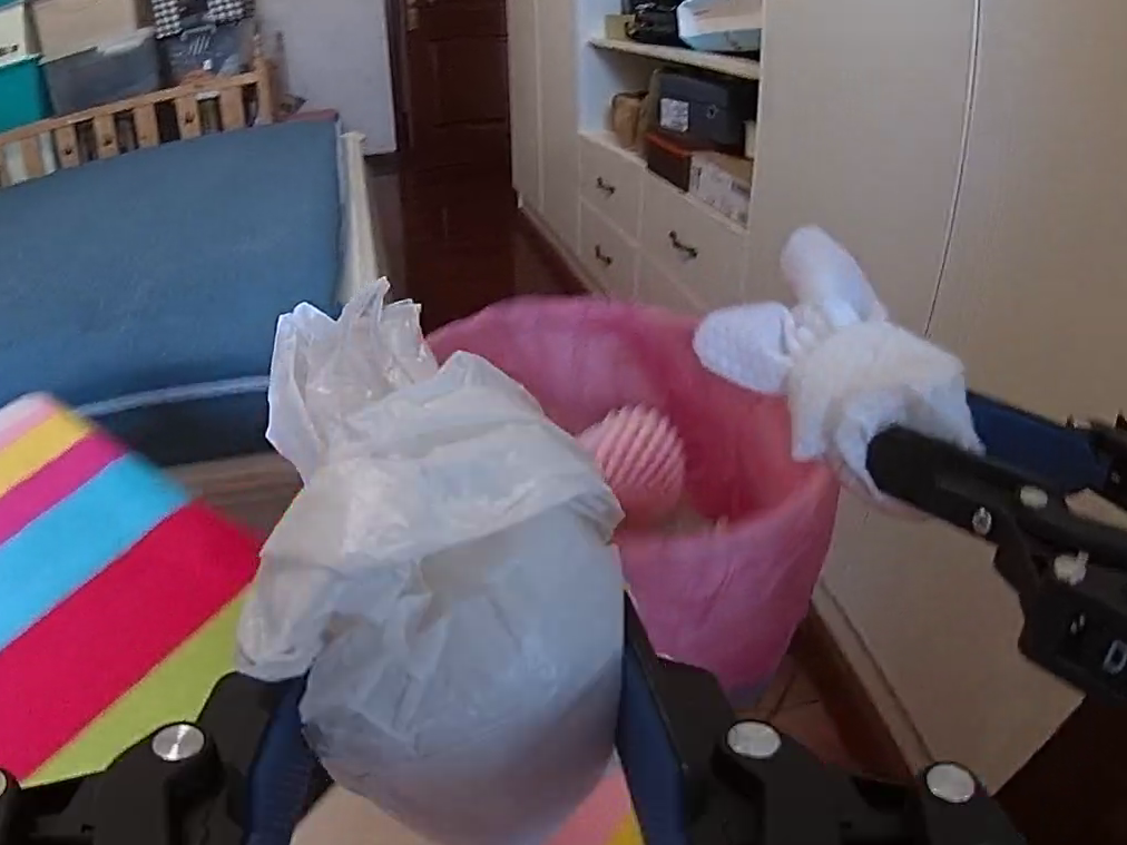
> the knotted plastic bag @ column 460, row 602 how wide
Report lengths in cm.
I'd say 5.4 cm.
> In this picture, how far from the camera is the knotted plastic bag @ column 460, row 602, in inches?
Somewhere near 3.4 in.
